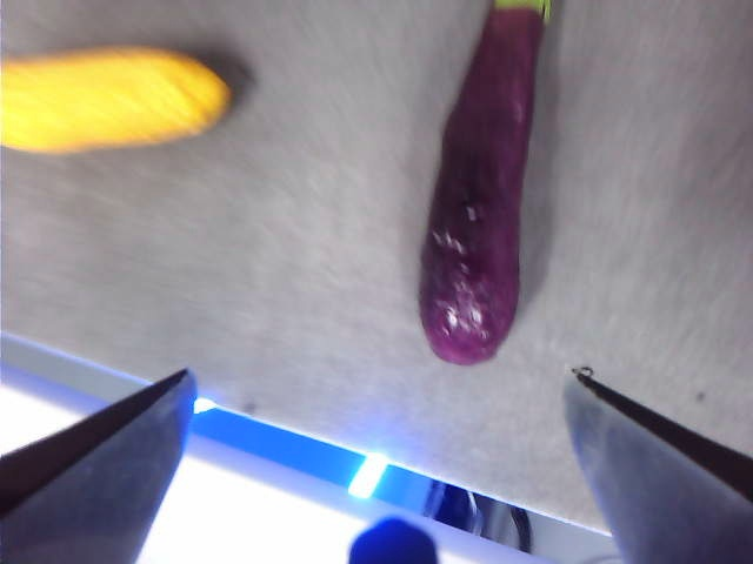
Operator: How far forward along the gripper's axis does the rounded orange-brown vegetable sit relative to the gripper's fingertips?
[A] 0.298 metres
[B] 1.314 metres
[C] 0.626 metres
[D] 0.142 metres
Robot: [D] 0.142 metres
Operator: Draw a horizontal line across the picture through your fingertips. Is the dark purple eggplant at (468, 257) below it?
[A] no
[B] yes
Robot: [A] no
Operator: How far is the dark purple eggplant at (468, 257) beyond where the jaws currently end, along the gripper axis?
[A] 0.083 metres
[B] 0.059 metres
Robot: [A] 0.083 metres
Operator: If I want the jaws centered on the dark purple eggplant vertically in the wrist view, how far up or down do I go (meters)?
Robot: 0.009 metres up
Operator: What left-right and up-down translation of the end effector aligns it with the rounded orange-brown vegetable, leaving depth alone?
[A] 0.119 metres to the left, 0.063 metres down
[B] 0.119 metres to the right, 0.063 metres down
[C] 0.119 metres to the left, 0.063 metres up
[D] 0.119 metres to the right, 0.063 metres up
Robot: [C] 0.119 metres to the left, 0.063 metres up
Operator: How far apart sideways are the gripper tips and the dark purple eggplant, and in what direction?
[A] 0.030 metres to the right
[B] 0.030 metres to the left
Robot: [A] 0.030 metres to the right
